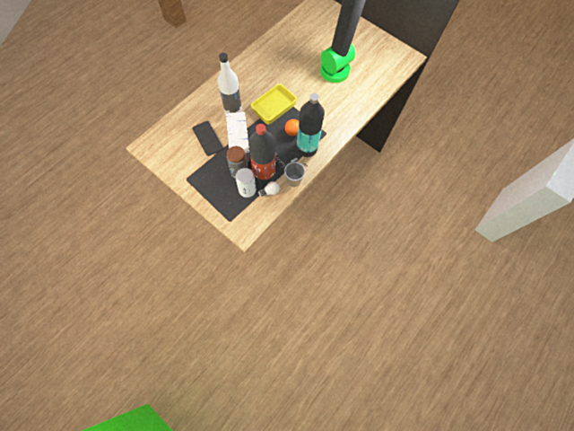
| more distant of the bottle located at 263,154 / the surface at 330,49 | the surface at 330,49 |
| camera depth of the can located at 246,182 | 1.24 m |
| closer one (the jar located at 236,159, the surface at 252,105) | the jar located at 236,159 |
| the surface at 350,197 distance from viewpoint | 2.28 m |
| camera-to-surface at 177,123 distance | 1.46 m |
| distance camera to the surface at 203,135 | 1.44 m |
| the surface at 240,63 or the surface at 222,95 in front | the surface at 222,95 |
